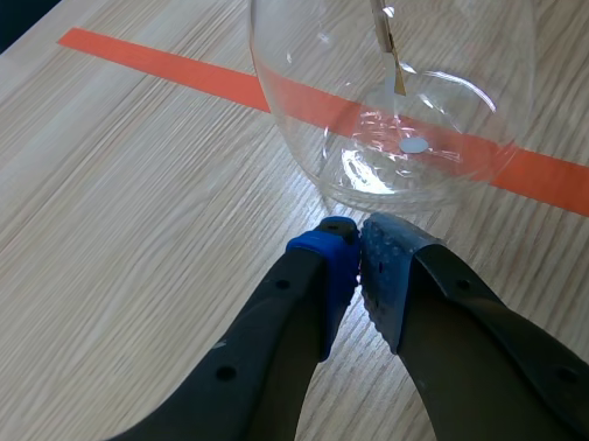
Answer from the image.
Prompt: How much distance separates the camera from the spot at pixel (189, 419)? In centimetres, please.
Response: 6.1 centimetres.

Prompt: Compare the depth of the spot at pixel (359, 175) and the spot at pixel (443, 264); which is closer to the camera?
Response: The spot at pixel (443, 264).

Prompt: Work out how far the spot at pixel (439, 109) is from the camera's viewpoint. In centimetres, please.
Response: 19.5 centimetres.

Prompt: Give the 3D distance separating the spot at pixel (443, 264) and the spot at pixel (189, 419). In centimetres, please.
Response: 6.0 centimetres.

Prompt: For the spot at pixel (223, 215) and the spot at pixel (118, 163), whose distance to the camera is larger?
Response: The spot at pixel (118, 163).

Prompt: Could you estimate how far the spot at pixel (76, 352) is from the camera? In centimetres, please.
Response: 20.3 centimetres.

